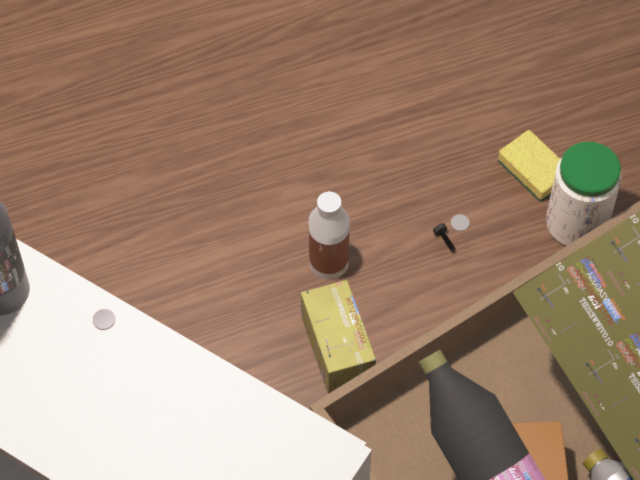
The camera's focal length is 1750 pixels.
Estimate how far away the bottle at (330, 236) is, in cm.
224.4
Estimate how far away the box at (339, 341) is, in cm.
226.0
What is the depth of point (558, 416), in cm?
221.9
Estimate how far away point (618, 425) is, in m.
2.071
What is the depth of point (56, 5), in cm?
255.3
